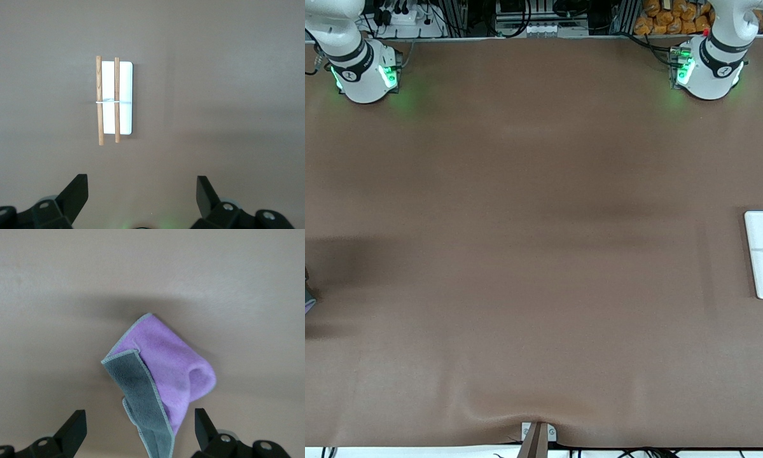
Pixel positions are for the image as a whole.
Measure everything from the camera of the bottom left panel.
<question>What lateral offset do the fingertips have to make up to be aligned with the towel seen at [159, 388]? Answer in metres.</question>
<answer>right: 0.020 m</answer>
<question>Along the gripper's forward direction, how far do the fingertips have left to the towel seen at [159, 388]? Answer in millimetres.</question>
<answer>roughly 86 mm</answer>
